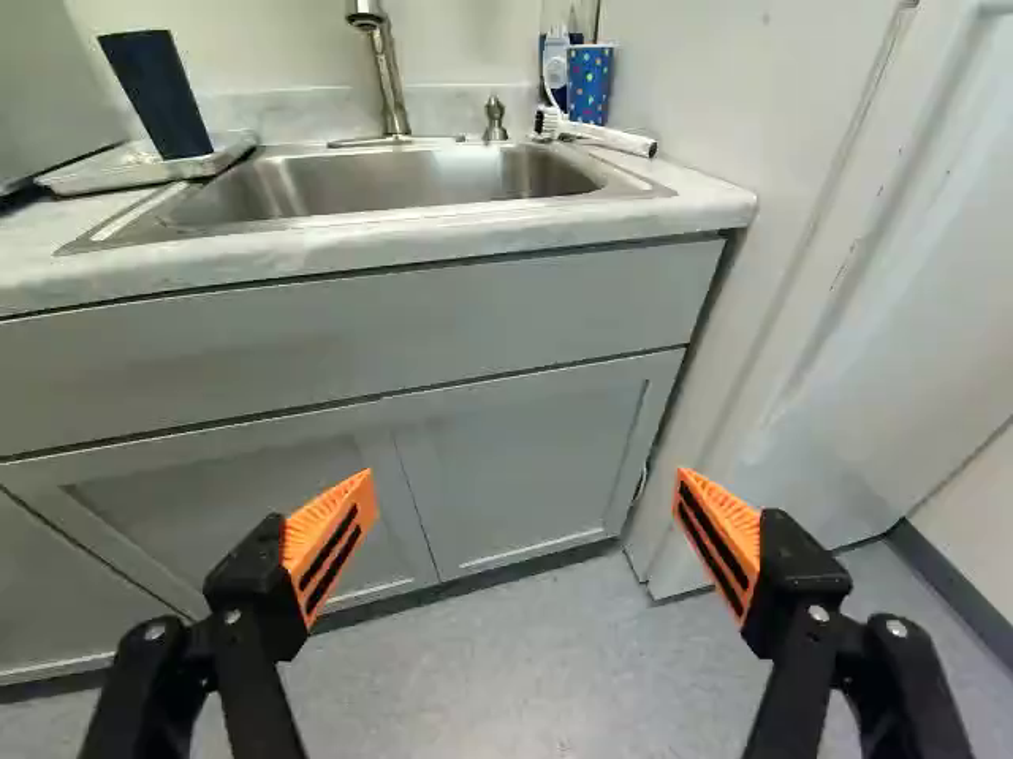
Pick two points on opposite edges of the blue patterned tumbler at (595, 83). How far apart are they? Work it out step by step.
Physical size ≈ 6.7 cm
Opposite edges: (569, 82), (610, 84)
Size in the image = √((610 − 569)² + (84 − 82)²) = 41 px
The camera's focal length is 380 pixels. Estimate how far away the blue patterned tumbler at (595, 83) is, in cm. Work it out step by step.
Depth = focal length × physical size / size in the image = 380 × 6.7 / 41 = 62.1 cm
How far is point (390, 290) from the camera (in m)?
0.351
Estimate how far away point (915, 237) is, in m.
0.292
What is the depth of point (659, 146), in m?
0.503
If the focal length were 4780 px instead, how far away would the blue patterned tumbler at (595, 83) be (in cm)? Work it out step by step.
Depth = focal length × physical size / size in the image = 4780 × 6.7 / 41 = 781.1 cm
